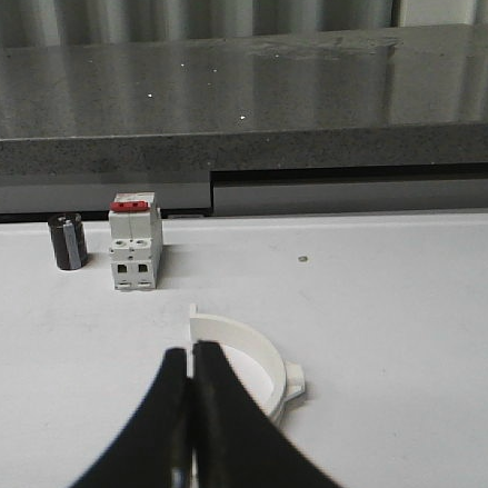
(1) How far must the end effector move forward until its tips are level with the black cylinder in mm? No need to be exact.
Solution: Approximately 361 mm.
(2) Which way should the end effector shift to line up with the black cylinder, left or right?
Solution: Left.
